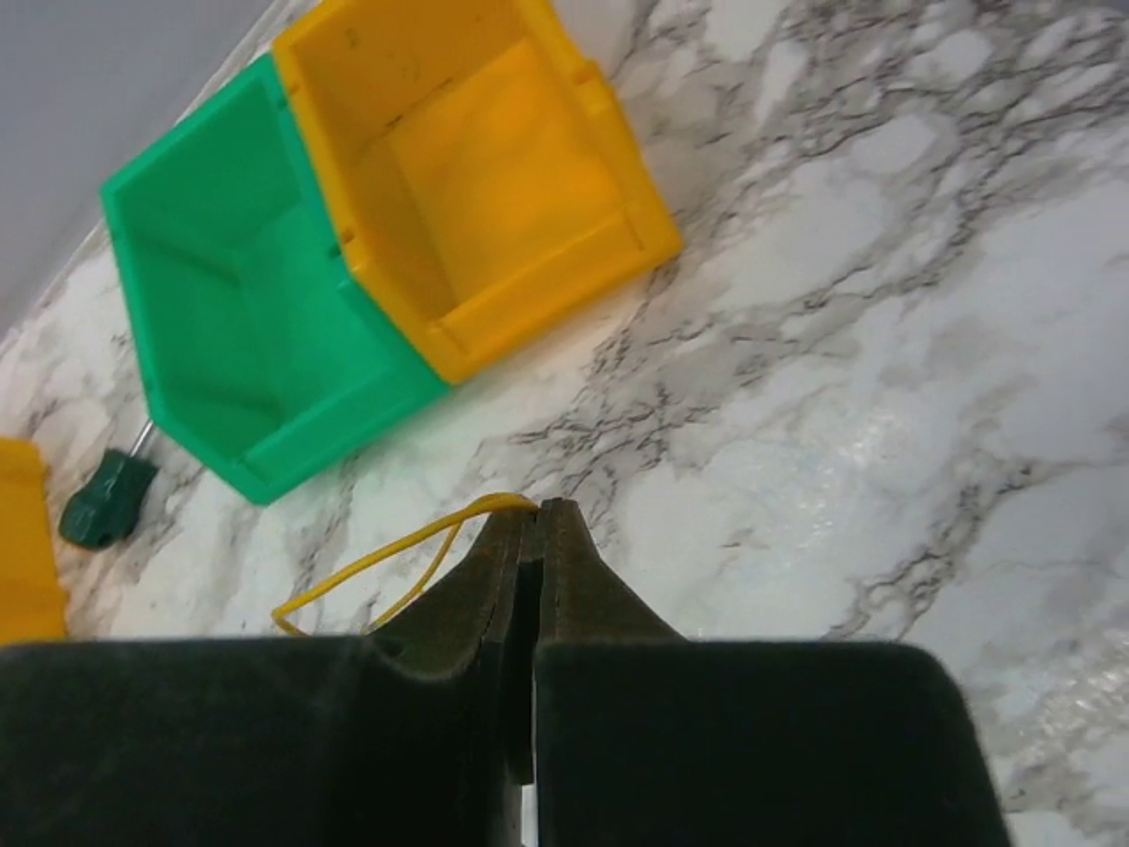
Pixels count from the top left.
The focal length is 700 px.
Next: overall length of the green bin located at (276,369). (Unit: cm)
18.4

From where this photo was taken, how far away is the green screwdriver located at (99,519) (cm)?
39.2

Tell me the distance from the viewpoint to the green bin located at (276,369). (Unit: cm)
38.8

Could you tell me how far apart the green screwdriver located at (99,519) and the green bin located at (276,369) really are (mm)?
134

